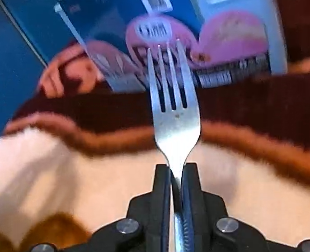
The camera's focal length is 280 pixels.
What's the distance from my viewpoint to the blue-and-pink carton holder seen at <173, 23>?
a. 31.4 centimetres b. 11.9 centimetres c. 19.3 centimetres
c
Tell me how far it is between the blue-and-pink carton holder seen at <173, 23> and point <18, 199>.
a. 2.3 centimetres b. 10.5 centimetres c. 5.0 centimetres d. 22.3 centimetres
d
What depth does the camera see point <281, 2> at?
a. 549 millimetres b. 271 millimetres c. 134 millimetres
b
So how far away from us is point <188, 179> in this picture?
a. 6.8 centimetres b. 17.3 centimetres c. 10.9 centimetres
c
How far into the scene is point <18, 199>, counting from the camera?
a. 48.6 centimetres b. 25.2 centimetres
b
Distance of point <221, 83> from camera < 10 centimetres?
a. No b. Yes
a
